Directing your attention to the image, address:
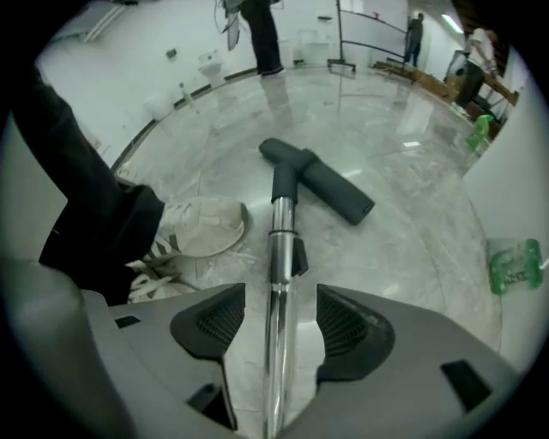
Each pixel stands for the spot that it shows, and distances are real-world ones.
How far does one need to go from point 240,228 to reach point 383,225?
0.809 ft

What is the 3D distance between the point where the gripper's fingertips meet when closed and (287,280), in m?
0.04

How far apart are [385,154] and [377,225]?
0.20 meters

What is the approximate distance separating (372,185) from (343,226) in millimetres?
114

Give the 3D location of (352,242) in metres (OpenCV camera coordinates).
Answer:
(0.118, 0.033, 0.187)

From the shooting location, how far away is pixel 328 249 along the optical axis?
191 millimetres

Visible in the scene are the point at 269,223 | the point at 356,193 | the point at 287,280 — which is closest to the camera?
the point at 287,280

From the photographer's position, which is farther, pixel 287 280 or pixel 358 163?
pixel 358 163

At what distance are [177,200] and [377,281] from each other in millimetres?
496

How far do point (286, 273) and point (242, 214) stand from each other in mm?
128

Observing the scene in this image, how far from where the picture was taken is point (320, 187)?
0.20 metres

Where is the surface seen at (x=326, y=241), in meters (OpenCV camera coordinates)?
(0.077, 0.032, 0.197)

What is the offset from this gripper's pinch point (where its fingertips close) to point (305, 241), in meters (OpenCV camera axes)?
(0.052, -0.020, 0.098)

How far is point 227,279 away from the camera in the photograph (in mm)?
204

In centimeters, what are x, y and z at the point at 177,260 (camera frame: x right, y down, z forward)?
(-22.2, 8.7, 24.0)

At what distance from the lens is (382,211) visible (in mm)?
195

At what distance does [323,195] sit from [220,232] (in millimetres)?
185

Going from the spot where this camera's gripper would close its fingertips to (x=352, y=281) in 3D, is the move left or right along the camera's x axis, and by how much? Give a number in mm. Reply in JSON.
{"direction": "right", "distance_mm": 115}

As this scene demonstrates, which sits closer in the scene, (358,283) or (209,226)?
(358,283)

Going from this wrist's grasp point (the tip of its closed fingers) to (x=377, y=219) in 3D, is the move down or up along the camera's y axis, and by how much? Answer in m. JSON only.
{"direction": "up", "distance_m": 0.055}

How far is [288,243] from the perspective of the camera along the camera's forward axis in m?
0.16

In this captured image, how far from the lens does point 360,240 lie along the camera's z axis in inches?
7.29

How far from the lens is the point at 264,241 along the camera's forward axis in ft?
0.72

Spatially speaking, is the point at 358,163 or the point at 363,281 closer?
the point at 363,281

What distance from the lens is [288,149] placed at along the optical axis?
0.24 m

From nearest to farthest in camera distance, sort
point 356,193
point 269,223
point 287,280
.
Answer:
point 287,280 < point 356,193 < point 269,223

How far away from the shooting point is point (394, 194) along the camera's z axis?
202 millimetres
